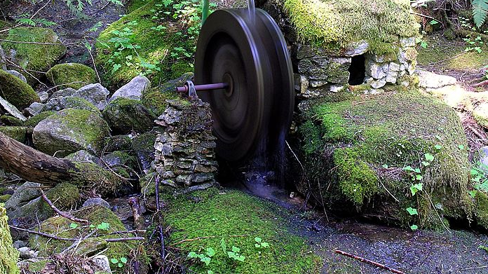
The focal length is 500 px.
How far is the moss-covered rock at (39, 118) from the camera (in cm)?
496.7
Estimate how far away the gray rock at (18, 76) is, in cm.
618.4
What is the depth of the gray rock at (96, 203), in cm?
377.9
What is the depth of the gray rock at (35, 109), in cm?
554.7
